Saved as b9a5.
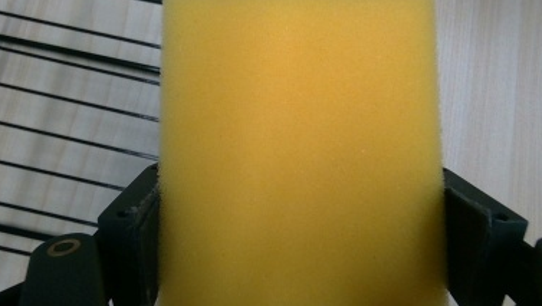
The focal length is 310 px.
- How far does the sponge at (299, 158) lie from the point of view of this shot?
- About 7.0 centimetres
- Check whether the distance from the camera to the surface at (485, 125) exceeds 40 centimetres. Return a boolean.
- False
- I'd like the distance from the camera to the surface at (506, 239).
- About 6.7 centimetres
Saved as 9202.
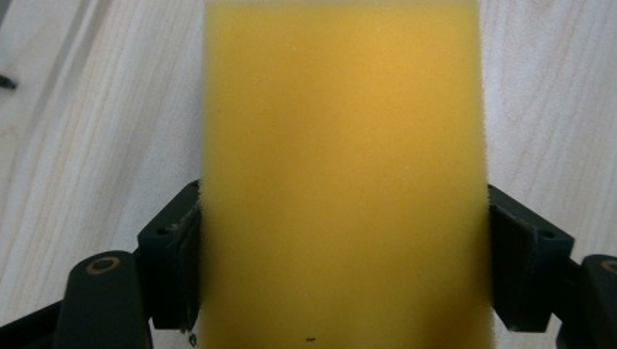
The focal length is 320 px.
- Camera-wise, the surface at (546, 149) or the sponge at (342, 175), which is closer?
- The sponge at (342, 175)
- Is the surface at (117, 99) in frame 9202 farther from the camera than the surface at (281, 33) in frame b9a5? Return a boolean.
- True
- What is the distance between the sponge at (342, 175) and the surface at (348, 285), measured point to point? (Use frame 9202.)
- About 2.4 centimetres
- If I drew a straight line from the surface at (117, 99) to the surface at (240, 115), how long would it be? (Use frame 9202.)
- About 6.9 centimetres
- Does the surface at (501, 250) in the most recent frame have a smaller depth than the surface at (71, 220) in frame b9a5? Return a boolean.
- True
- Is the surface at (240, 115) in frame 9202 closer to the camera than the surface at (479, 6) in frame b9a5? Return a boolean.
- True
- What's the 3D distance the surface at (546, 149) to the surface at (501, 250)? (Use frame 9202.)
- About 5.8 centimetres
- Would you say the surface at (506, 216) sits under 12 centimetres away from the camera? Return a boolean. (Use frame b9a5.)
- True
